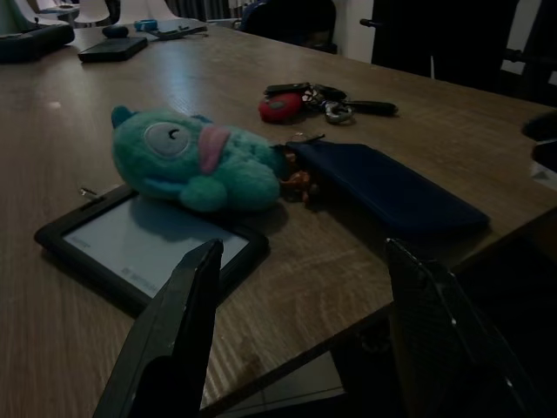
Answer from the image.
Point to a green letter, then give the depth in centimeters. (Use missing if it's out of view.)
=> missing
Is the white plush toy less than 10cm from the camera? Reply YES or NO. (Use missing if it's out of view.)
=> missing
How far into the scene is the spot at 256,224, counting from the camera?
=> 20.2cm
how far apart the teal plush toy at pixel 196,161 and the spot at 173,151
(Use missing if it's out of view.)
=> 1.3cm
